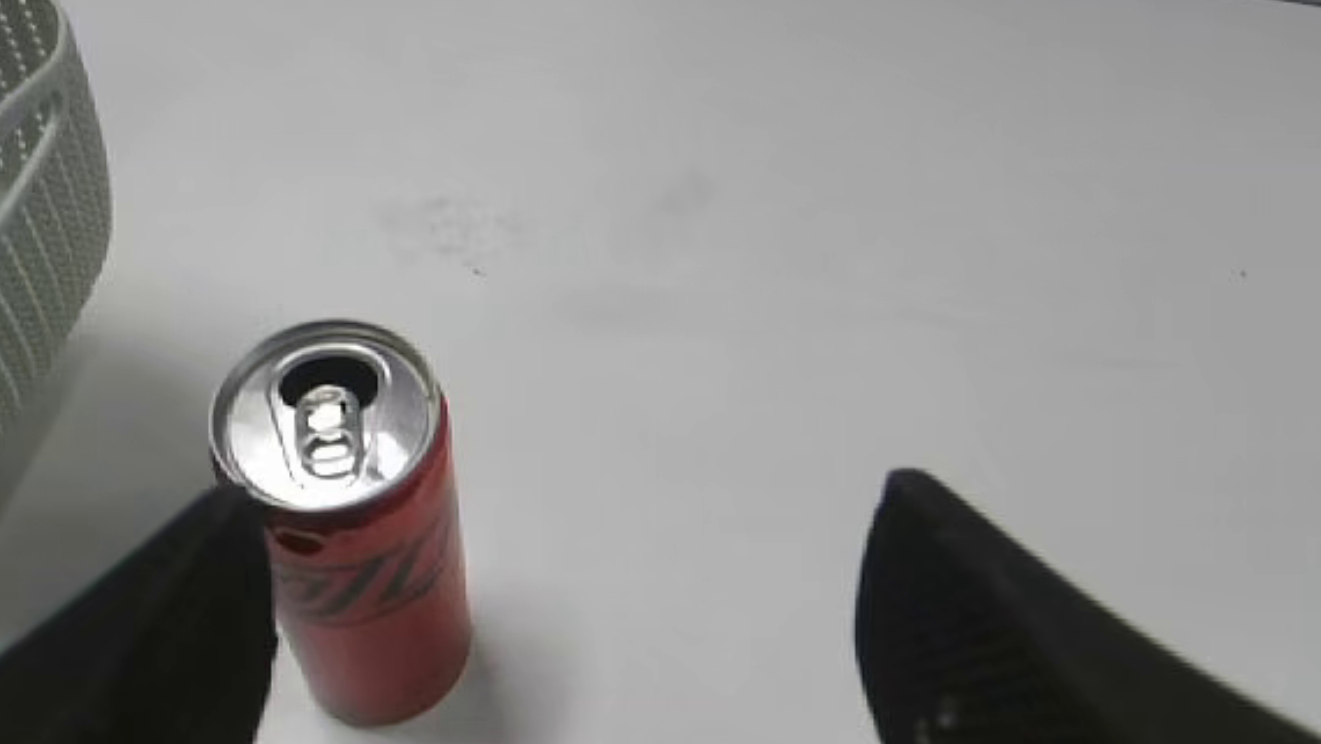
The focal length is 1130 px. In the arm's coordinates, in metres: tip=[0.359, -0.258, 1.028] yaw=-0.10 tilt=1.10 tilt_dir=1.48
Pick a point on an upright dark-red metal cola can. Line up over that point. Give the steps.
Upright dark-red metal cola can: pixel (353, 529)
Spot straight below the gripper: below the picture
Gap right in the picture ~ -0.050 m
Gap up in the picture ~ 0.069 m
Picture right, in the arm's axes = (cos(yaw), sin(yaw)) = (cos(-0.10), sin(-0.10)) = (0.995, -0.100)
Picture up, in the arm's axes = (-sin(yaw), cos(yaw)) = (0.100, 0.995)
Move = gap right * picture right + gap up * picture up = -0.050 * (0.995, -0.100) + 0.069 * (0.100, 0.995) = (-0.043, 0.074) m
New position = tip + move = (0.359, -0.258) + (-0.043, 0.074) = (0.316, -0.184) m
Length of the move = sqrt((-0.043)**2 + 0.074**2) = 0.086 m
Lined up before the move (within 0.02 m)? 0.086 >= 0.02, so no
